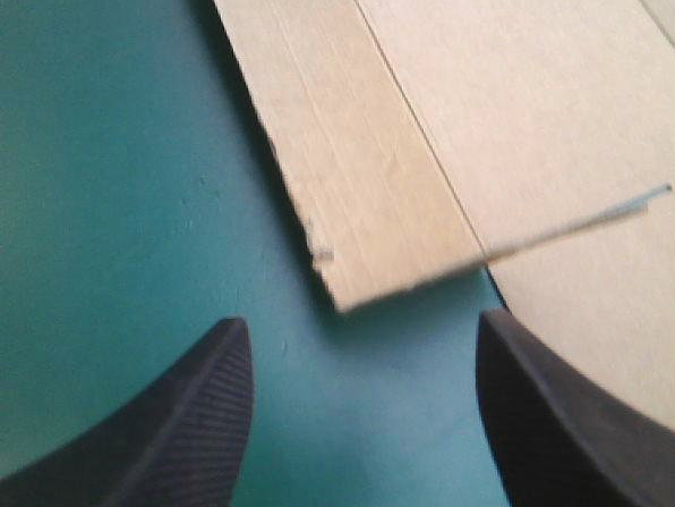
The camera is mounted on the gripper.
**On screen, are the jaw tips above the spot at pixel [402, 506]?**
Yes.

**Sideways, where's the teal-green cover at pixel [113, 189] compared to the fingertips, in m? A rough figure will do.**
0.12 m to the left.

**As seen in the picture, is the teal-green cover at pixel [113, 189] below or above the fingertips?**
Above.

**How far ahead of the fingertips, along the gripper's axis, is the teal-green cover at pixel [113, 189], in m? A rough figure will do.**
0.16 m.

